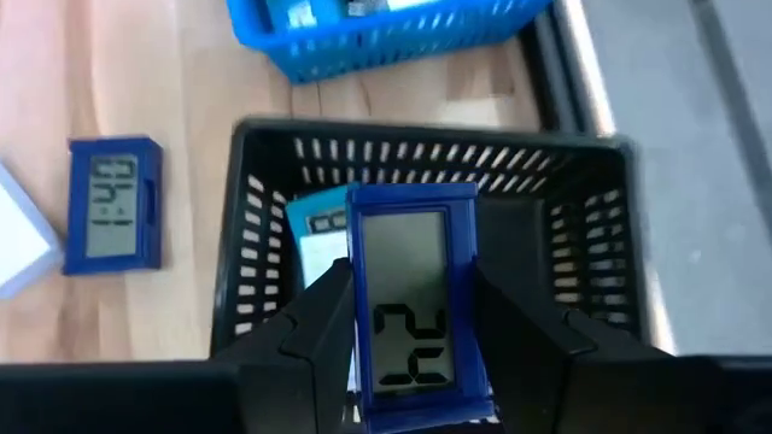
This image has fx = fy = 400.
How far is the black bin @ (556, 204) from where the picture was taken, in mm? 192 mm
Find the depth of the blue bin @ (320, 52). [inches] 6.7 in
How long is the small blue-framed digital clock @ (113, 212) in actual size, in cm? 6.1 cm
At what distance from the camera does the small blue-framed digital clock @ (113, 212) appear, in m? 0.175 m
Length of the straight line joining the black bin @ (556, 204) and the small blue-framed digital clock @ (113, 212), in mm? 206 mm
